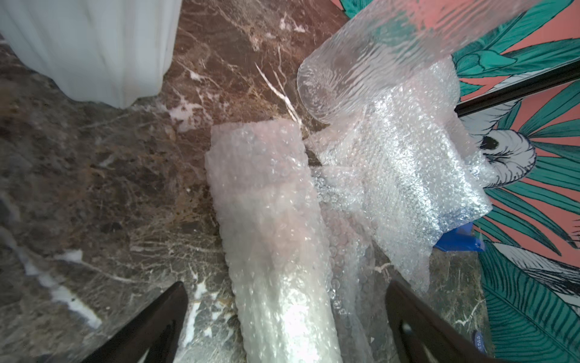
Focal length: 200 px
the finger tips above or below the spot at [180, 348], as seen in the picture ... Above.
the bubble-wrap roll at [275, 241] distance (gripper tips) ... 4.0 cm.
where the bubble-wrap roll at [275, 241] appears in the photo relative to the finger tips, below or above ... Above.
